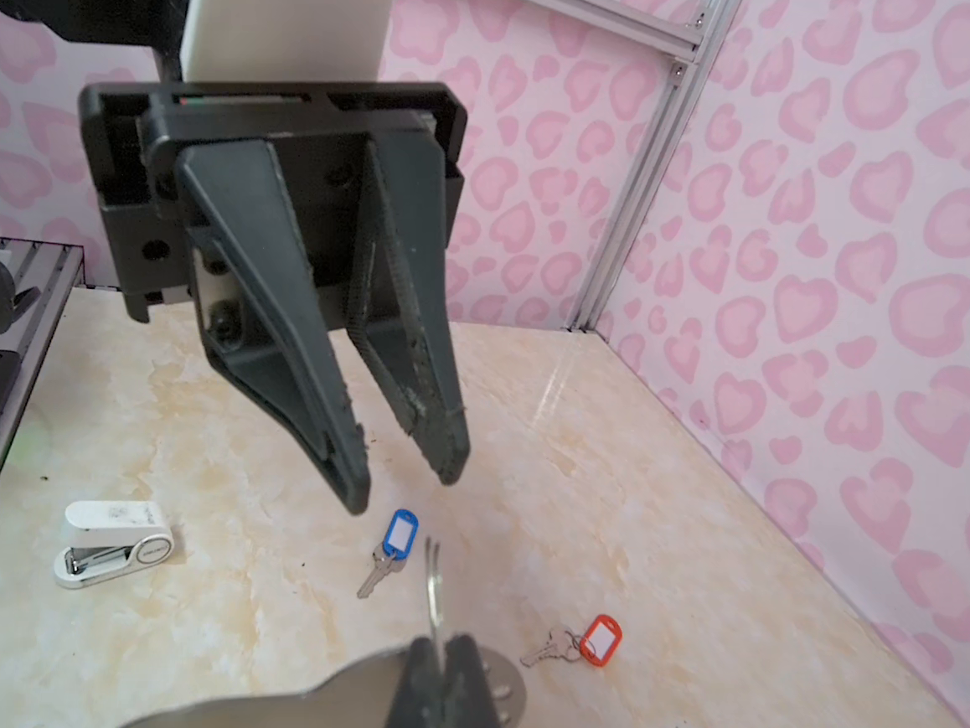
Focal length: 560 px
Input: Which direction, left or right, do you sweep the orange-tagged key located at <602, 637> to get it farther from the gripper, as the camera sees it?
Output: right
Input: Reading this image like a line of Arabic text, which would you reach first, the blue-tagged key located at <389, 557> or the orange-tagged key located at <602, 637>?
Output: the orange-tagged key
